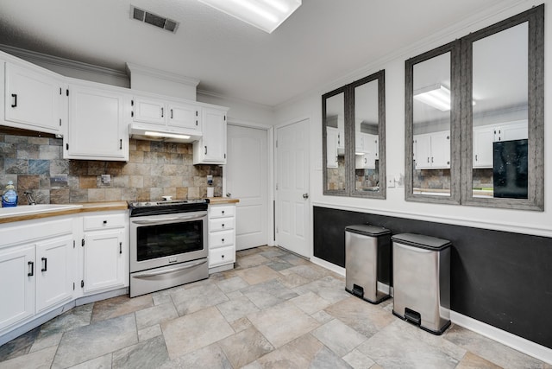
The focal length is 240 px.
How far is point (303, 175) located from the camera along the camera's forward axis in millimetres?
3826

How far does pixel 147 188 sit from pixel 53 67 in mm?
1669

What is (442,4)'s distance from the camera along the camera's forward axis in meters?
1.89

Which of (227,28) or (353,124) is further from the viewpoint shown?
(353,124)

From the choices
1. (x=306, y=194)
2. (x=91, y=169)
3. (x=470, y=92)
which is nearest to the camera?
(x=470, y=92)

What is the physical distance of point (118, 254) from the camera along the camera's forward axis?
2529mm

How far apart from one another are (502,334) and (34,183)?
4.53 meters

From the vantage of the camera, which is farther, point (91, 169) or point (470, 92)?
point (91, 169)

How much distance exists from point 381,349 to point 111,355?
6.41 ft

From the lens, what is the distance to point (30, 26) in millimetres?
2145

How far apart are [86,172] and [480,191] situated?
4058 mm

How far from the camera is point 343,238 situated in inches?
123

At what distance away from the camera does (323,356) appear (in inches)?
66.8

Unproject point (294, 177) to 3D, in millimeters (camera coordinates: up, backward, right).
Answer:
(116, -4008, 310)

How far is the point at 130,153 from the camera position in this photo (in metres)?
3.13

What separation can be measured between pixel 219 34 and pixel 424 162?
2.33m

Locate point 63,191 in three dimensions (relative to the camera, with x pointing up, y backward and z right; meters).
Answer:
(-0.08, -2.71, -2.41)

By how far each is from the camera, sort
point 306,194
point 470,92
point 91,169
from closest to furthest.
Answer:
point 470,92, point 91,169, point 306,194

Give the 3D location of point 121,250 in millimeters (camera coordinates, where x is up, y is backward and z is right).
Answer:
(-696, -2541, -1643)

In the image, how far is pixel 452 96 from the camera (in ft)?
7.04

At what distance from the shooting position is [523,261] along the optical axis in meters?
1.76

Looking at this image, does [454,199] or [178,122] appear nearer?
[454,199]

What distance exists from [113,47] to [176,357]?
2.92 m
